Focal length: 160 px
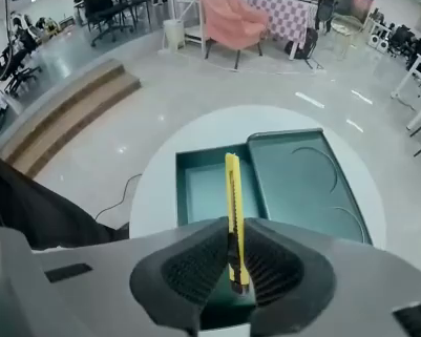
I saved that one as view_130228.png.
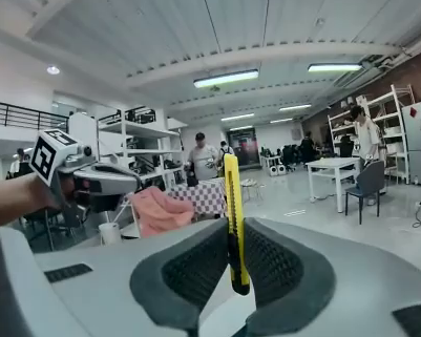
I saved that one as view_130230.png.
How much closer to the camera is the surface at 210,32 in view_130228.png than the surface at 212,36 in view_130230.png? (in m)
0.46 meters
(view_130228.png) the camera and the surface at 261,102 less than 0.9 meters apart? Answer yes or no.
no
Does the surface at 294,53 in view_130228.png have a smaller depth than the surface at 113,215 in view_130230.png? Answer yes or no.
yes
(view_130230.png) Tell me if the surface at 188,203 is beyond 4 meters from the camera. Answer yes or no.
no
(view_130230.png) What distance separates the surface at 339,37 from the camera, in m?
1.67 meters
